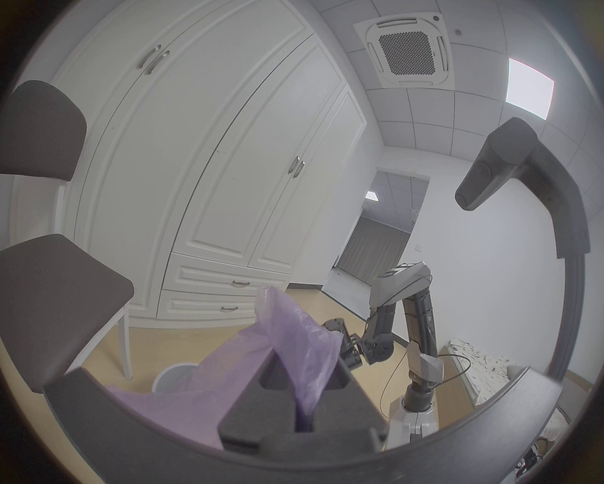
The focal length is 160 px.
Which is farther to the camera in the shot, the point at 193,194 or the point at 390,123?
the point at 390,123

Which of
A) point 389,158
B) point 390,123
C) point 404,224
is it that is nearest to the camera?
point 390,123

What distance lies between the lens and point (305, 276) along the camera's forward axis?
2359mm

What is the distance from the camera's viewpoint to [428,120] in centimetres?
152.5

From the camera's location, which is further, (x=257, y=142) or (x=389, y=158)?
(x=389, y=158)

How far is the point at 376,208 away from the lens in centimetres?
558.5

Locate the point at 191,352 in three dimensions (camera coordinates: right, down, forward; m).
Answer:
(-0.537, 0.532, 0.605)

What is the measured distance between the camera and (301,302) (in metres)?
1.929

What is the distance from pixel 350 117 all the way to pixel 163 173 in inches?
45.53

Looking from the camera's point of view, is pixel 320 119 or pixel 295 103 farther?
pixel 320 119

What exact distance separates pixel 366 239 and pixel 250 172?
5.321 meters

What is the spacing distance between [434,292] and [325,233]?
170.7 cm

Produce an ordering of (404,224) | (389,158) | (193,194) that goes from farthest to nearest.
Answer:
(404,224)
(389,158)
(193,194)

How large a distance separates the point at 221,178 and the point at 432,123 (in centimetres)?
268.8

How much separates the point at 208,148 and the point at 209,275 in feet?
1.833

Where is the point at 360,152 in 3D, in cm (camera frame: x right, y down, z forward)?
(87.3, -133.2, 214.2)

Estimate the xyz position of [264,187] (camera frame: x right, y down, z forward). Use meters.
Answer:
(-0.180, -0.268, 0.752)

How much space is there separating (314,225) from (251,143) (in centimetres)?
66.4

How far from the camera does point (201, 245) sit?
641 mm

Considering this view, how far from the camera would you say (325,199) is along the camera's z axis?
1.106 m

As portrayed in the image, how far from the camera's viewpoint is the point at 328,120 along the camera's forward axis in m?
0.833

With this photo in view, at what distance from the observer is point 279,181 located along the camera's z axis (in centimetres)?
79.9

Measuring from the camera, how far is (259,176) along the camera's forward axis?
0.710m
